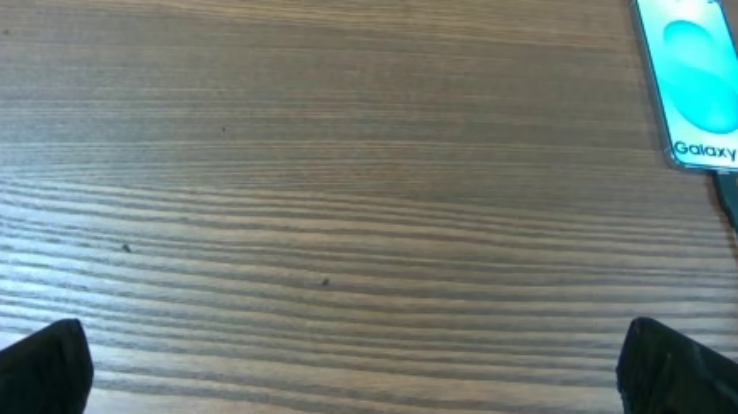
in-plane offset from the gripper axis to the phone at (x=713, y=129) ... 23.4cm to the right; 6.9cm down
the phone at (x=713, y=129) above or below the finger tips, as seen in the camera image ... above
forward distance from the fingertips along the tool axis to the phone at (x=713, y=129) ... 25.7cm
